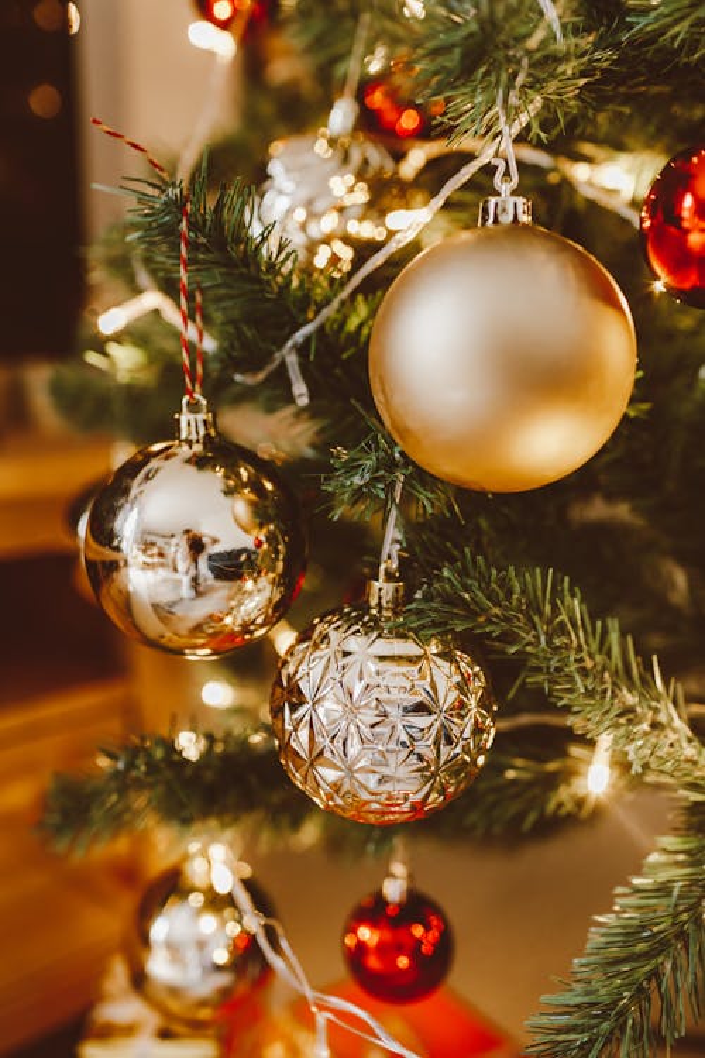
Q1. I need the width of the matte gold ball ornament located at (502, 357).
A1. It's about 7.0 centimeters across.

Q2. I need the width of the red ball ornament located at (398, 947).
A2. It's about 4.0 centimeters across.

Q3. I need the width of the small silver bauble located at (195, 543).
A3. It's about 6.5 centimeters across.

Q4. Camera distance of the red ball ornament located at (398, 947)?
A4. It's roughly 52.2 centimeters from the lens.

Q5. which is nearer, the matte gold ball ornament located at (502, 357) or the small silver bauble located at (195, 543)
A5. That would be the matte gold ball ornament.

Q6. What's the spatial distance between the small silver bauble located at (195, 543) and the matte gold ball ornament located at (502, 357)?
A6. I get 11.3 centimeters.

